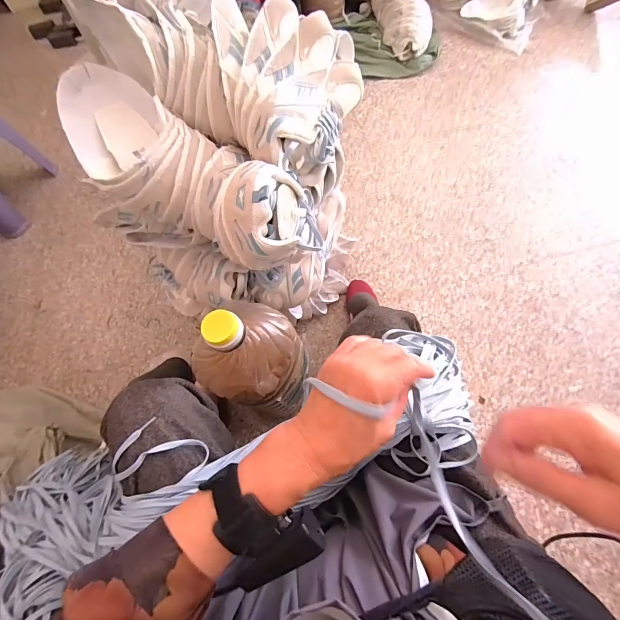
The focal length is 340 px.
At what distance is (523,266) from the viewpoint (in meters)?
0.976

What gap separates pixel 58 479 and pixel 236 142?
2.148 ft

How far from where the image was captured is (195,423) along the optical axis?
442 mm

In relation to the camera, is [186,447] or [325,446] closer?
[325,446]

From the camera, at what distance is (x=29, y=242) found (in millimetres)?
1064

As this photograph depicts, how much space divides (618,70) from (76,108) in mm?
1964

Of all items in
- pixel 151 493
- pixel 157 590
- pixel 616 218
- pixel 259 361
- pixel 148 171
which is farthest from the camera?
pixel 616 218

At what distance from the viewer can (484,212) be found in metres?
1.064

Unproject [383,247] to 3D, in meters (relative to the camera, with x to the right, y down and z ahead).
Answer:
(0.224, -0.190, 1.030)

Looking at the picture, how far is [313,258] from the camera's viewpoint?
710 millimetres

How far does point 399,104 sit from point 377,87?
5.47 inches

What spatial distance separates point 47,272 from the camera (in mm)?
1016

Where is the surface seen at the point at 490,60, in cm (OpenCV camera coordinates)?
(73.3, -101.4, 137.0)

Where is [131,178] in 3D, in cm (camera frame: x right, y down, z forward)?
(-26.4, -19.5, 50.0)

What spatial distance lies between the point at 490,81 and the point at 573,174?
53.0 centimetres

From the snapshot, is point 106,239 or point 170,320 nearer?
point 170,320

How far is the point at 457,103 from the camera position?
128.5 cm

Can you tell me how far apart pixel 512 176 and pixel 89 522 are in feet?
4.520

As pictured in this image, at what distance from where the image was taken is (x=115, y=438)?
401mm

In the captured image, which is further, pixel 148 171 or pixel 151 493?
pixel 148 171

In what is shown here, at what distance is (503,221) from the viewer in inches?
40.95

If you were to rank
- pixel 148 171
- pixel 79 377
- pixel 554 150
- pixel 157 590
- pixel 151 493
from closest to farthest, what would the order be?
pixel 157 590
pixel 151 493
pixel 148 171
pixel 79 377
pixel 554 150

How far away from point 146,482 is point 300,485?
239 mm
